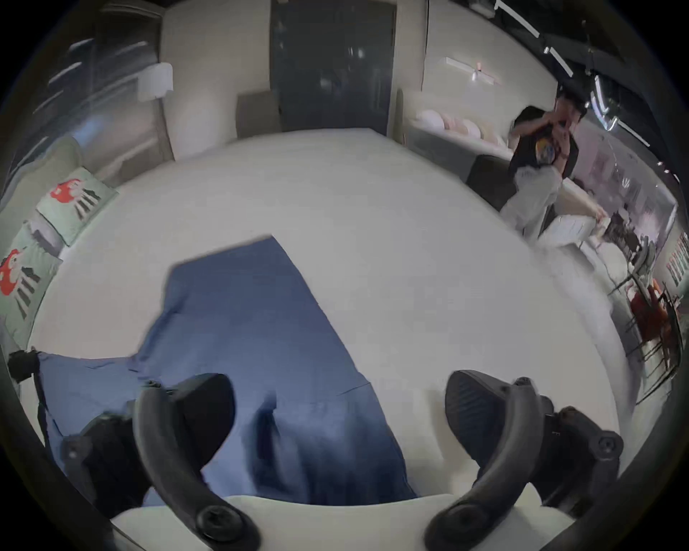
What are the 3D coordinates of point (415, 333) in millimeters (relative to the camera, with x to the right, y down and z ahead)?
(62, 50, 168)

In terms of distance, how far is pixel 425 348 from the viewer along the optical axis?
15.9 cm

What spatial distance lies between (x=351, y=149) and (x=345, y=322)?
23.01 inches

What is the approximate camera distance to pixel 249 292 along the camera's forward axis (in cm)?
18.4

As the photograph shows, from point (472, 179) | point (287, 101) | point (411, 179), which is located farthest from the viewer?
point (287, 101)

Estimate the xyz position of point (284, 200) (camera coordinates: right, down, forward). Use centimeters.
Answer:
(-10.0, -12.7, 31.6)

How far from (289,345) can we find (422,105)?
2870 millimetres

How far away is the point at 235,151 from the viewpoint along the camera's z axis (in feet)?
1.989

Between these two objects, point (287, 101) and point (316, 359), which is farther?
point (287, 101)

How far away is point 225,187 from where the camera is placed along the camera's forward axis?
0.364 m

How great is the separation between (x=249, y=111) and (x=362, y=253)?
1.746m

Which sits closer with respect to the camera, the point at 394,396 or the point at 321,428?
the point at 321,428

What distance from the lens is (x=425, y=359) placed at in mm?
153

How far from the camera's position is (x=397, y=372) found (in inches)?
5.73

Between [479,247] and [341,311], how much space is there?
229 mm

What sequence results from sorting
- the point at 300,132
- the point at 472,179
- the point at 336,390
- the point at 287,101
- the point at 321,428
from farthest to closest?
the point at 287,101
the point at 472,179
the point at 300,132
the point at 336,390
the point at 321,428

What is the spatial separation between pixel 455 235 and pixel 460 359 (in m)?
0.193

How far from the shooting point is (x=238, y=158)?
52.7 centimetres

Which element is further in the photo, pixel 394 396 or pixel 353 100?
pixel 353 100

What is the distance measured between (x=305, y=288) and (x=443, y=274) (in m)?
0.153

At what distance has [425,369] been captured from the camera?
147mm

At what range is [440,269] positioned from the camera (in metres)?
0.222

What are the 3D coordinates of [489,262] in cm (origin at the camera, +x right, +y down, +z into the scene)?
(20.1, -1.9, 23.7)
